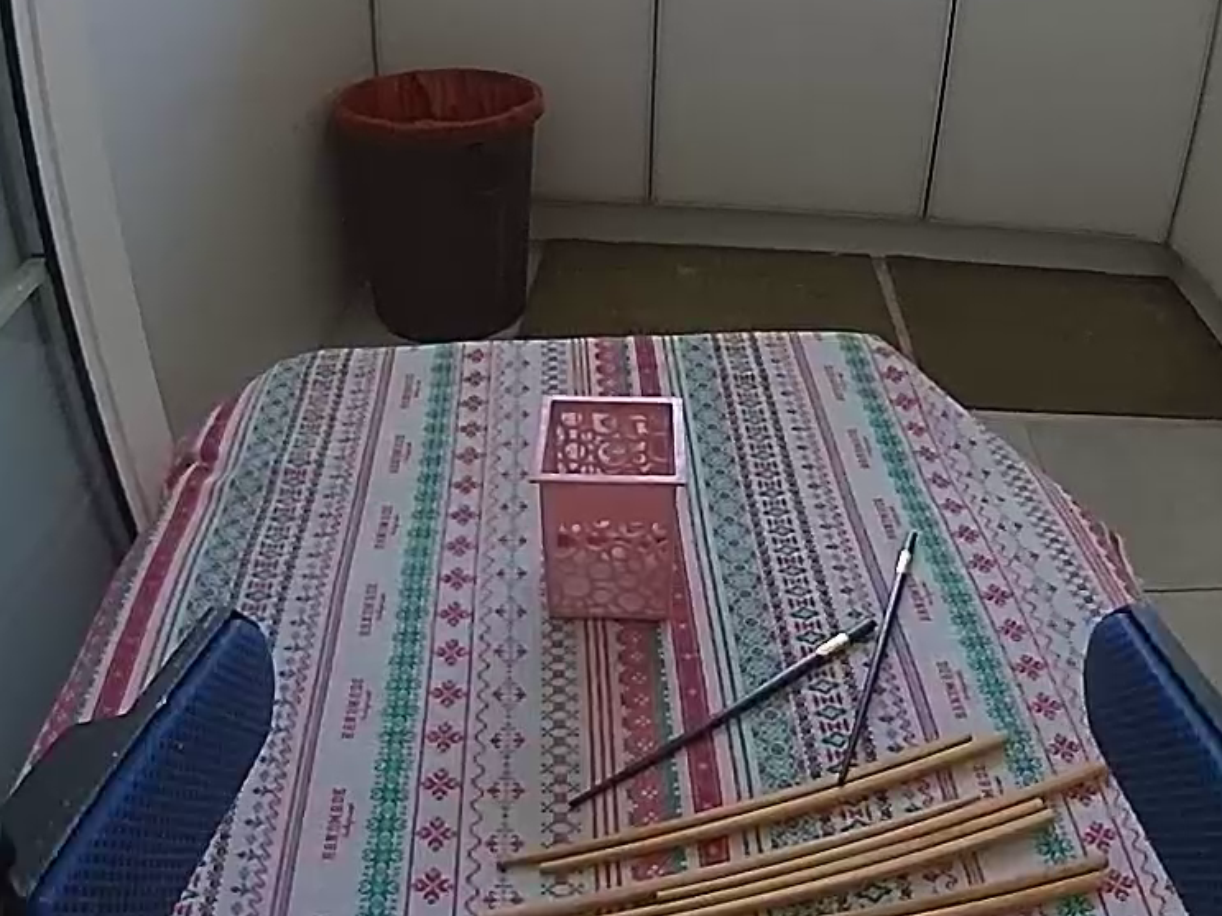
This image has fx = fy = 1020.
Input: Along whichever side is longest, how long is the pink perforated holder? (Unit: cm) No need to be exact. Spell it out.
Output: Twelve centimetres.
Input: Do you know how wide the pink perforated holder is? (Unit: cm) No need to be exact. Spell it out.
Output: Seven centimetres.
